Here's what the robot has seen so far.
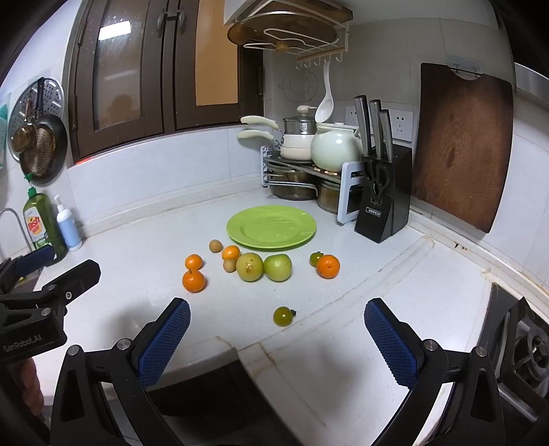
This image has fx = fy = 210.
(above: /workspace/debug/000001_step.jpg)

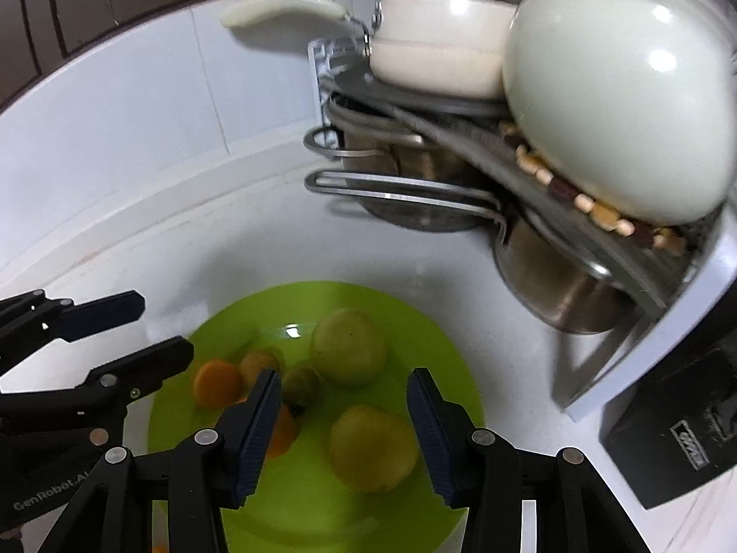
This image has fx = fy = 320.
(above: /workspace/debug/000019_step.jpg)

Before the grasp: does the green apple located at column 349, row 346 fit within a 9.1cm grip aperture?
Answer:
Yes
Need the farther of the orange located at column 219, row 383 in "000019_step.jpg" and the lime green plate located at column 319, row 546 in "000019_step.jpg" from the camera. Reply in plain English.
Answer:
The orange.
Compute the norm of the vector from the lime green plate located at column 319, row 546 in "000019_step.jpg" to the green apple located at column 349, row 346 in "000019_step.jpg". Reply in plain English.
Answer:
Estimated: 12.3cm.
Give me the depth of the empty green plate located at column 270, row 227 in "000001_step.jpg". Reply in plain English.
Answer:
Around 53.7cm.
